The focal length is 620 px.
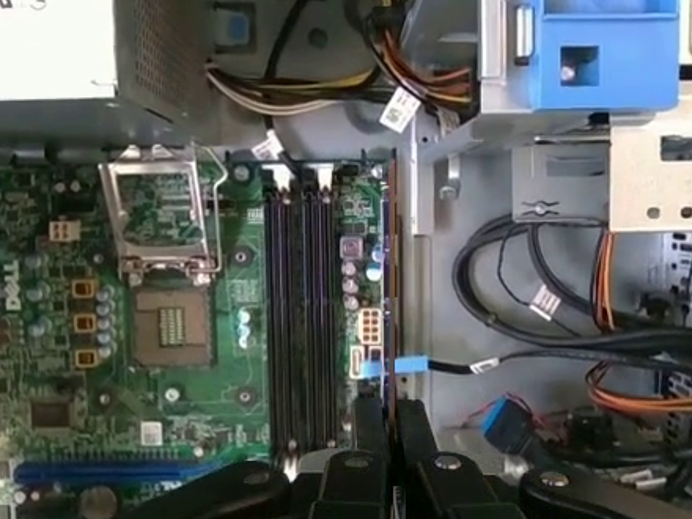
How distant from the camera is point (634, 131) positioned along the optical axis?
178 mm

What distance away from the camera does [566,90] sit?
0.168 meters

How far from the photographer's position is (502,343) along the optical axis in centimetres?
34.2

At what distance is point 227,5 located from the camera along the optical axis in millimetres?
323

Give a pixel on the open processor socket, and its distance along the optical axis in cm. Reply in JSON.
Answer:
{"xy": [164, 326], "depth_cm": 32.7}

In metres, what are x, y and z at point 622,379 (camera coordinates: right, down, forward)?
(0.153, 0.067, 0.343)

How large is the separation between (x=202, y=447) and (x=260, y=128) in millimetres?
173

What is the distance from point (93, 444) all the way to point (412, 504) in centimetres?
26.4

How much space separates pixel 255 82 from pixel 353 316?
0.422 feet

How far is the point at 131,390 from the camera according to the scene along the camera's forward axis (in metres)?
0.331

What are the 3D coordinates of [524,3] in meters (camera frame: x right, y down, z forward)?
(0.050, -0.071, 0.172)

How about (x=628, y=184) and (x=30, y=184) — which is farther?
(x=30, y=184)

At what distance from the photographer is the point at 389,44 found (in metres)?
0.276

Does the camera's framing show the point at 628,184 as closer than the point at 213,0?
Yes

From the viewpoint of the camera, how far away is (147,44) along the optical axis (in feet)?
0.684

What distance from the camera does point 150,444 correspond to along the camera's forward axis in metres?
0.333

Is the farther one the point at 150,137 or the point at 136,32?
the point at 150,137

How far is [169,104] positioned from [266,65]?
0.340 feet
